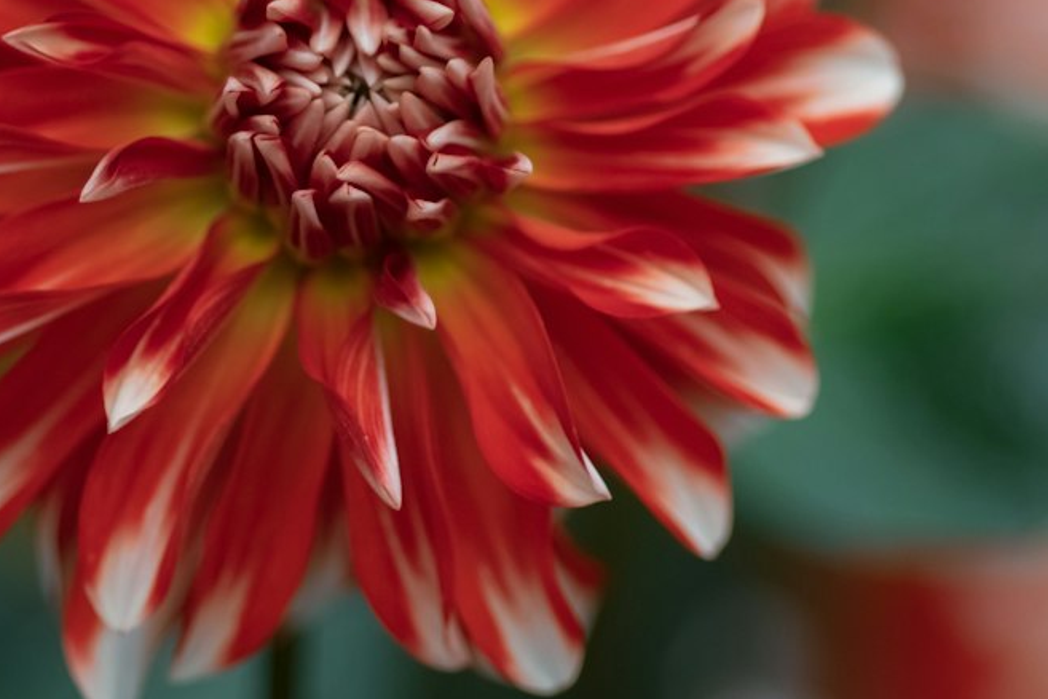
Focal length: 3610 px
Estimate the true distance between the red petal at 171,466 and the dahlia flower at 329,125. A rough figure will do. Don't use digits.
Answer:
three centimetres
